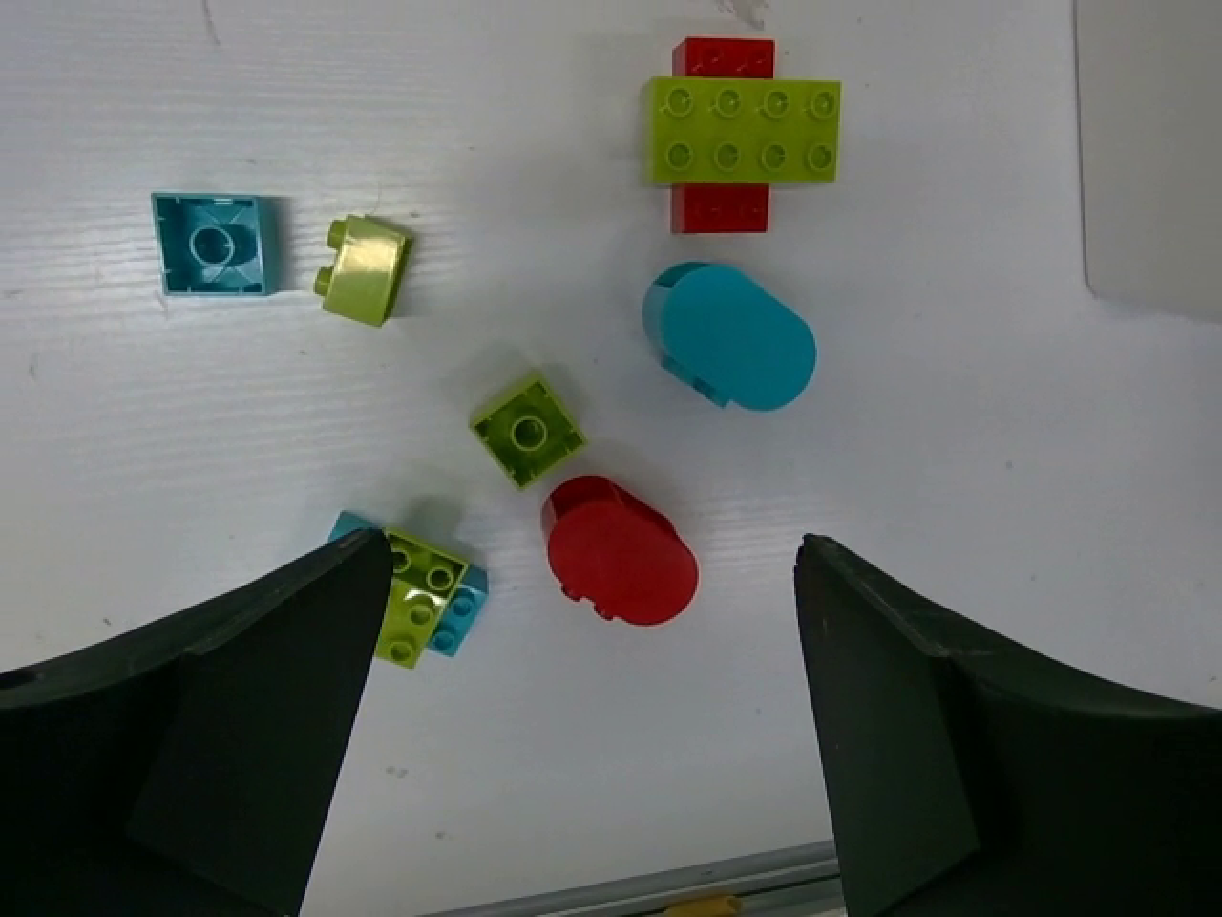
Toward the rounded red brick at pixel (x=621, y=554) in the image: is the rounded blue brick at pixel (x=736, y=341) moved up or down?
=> Down
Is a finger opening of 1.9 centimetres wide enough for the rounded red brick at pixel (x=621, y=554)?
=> Nope
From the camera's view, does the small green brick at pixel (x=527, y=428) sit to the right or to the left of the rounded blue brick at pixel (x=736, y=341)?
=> Left
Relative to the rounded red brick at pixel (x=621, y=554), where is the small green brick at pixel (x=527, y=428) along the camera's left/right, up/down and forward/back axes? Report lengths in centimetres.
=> Left 3.5 centimetres / up 4.7 centimetres / back 0.6 centimetres
